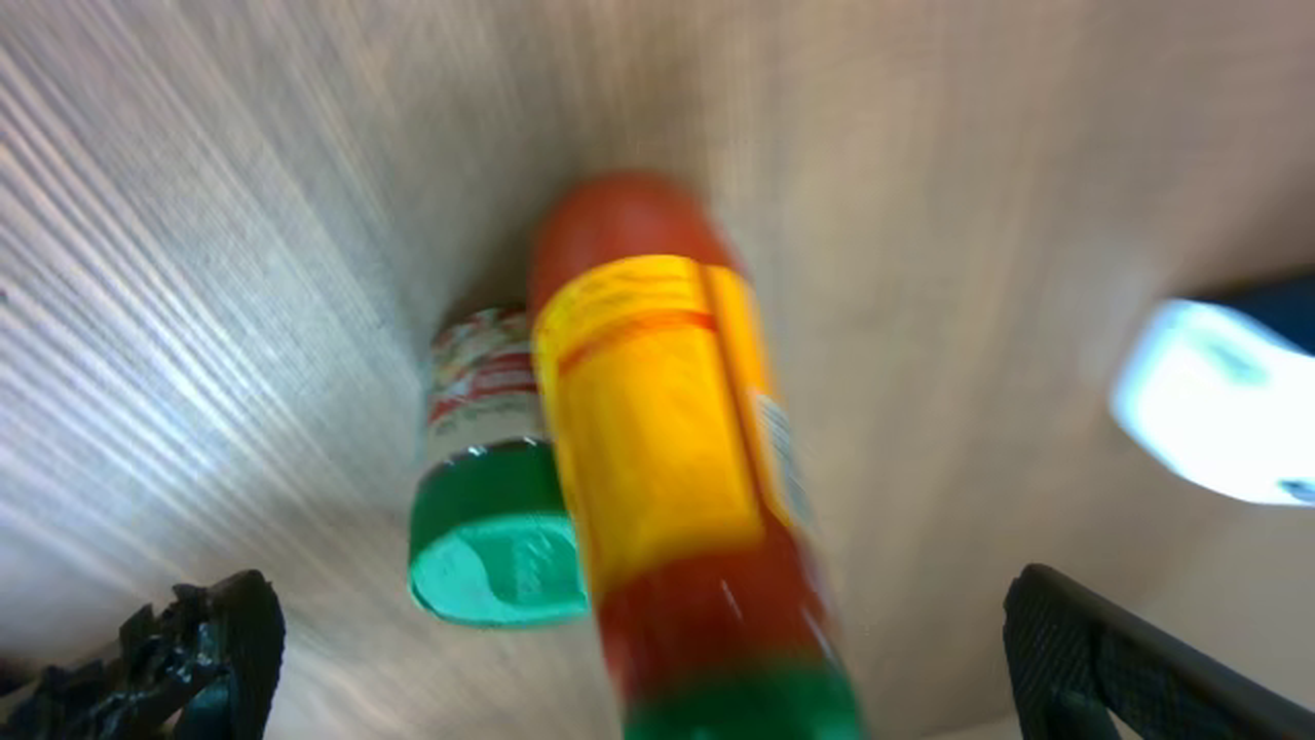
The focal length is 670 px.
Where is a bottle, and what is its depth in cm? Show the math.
Pixel: (668, 428)
Edges: (566, 497), (790, 442)
Span in the image = √((790 - 566)² + (497 - 442)²) = 231 px
Real span ≈ 5.0 cm
Depth = focal length × real span / span in the image = 670 × 5.0 / 231 = 14.5 cm
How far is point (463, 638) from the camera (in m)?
0.395
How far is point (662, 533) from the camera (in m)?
0.124
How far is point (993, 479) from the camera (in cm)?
38.0
